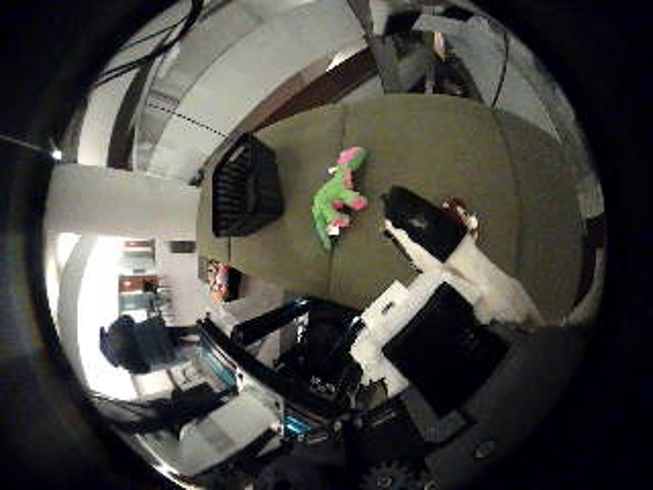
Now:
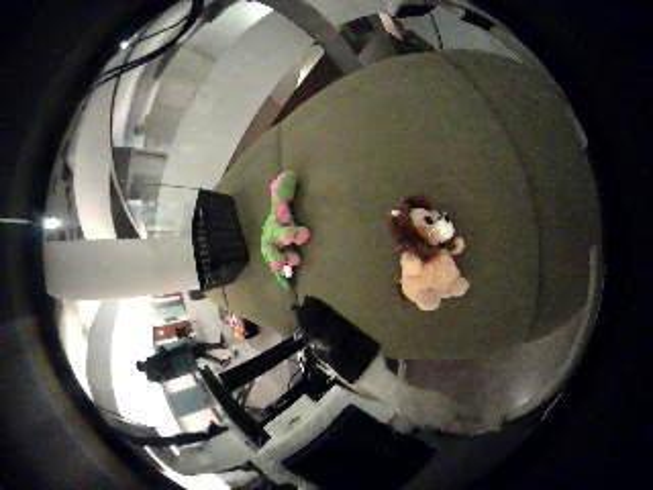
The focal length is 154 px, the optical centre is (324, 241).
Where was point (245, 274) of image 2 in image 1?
[269, 229]
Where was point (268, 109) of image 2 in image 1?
[294, 83]
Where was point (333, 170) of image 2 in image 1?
[396, 161]
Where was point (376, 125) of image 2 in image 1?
[435, 143]
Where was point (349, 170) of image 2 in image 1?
[410, 166]
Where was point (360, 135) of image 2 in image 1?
[422, 145]
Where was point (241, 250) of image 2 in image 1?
[277, 203]
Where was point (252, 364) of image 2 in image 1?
[270, 315]
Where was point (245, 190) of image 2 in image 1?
[293, 150]
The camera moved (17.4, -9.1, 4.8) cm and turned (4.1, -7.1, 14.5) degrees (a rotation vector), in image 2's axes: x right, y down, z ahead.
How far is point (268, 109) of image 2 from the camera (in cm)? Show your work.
In image 1: (294, 83)
Lens distortion: too large to triangulate
Depth by eye ≈ 310.9 cm
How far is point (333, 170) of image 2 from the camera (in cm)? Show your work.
In image 1: (396, 161)
Lens distortion: too large to triangulate
Depth by eye ≈ 33.3 cm
